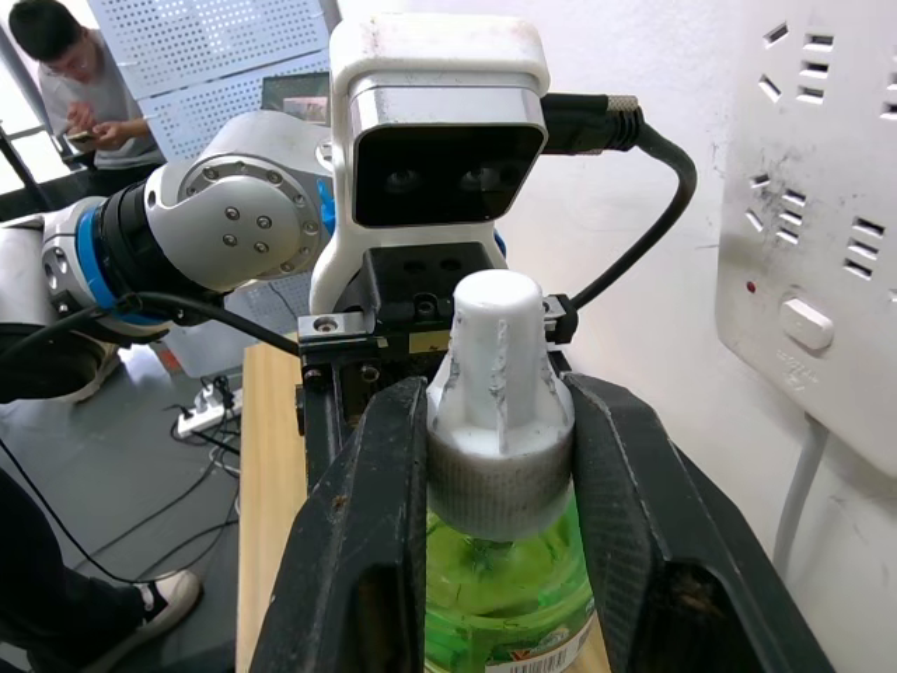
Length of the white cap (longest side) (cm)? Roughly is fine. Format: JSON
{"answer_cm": 4}
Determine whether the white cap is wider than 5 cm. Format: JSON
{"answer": false}
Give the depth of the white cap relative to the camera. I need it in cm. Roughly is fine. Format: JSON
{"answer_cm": 8}
